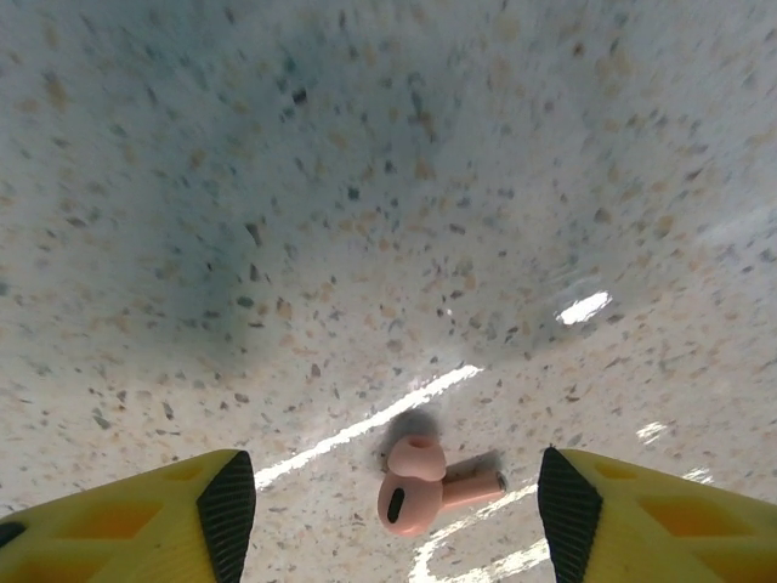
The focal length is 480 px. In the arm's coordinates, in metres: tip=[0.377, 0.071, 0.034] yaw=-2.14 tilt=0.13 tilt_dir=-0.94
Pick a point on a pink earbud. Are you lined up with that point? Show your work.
Pink earbud: pixel (414, 494)
Where the gripper would land: (392, 409)
Gap right in the picture ≈ 0.005 m
Gap up in the picture ≈ -0.017 m
Picture right, in the arm's axes = (cos(yaw), sin(yaw)) = (cos(-2.14), sin(-2.14)) = (-0.539, -0.842)
Picture up, in the arm's axes = (-sin(yaw), cos(yaw)) = (0.842, -0.539)
Move = gap right × picture right + gap up × picture up = 0.005 × (-0.539, -0.842) + (-0.017) × (0.842, -0.539) = (-0.017, 0.005) m
New position = tip + move = (0.377, 0.071) + (-0.017, 0.005) = (0.360, 0.076) m
Distance to move = √((-0.017)² + 0.005²) = 0.018 m
Lined up (within 0.02 m)? 0.018 < 0.02, so yes
